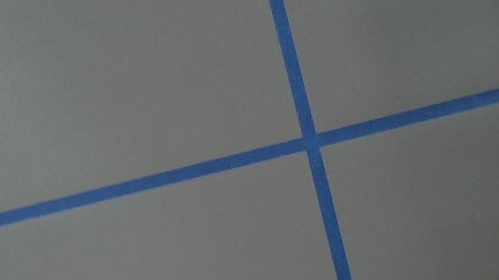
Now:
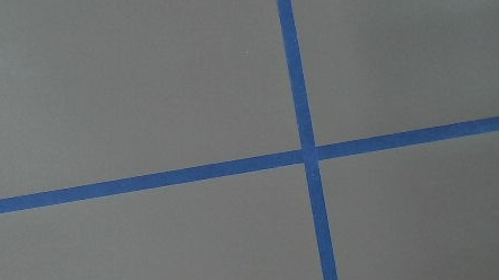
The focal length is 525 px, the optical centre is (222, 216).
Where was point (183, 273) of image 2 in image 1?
[197, 267]
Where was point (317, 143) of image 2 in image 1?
[318, 131]
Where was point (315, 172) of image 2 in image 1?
[317, 158]
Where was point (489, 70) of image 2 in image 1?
[482, 44]
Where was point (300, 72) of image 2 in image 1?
[296, 63]
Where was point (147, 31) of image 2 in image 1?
[144, 36]
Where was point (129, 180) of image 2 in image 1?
[138, 180]
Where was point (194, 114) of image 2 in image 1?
[196, 112]
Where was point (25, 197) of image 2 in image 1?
[41, 204]
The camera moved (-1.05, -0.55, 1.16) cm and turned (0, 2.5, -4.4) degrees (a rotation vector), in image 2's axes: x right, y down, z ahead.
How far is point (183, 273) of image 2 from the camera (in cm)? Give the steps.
In image 1: (197, 267)
Lens distortion: small
Without the rotation = (197, 267) rotated by (0, -2.5, 4.4) degrees = (170, 264)
Shift in x = 170 - 183 = -13 px
Pixels from centre = 170 - 222 = -52 px
Depth = (focal length * move right - pixels from centre * move ahead) / shift = (525 * (-1.05) - (-52) * 1.16) / (-13) = (-551.25 - (-60.32)) / (-13) = -490.93 / (-13) = 37.8 cm
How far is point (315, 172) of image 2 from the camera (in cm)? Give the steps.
In image 1: (317, 158)
Lens distortion: small
Without the rotation = (317, 158) rotated by (0, -2.5, 4.4) degrees = (298, 165)
Shift in x = 298 - 315 = -17 px
Pixels from centre = 298 - 222 = 76 px
Depth = (focal length * move right - pixels from centre * move ahead) / shift = (525 * (-1.05) - 76 * 1.16) / (-17) = (-551.25 - 88.16) / (-17) = -639.41 / (-17) = 37.6 cm
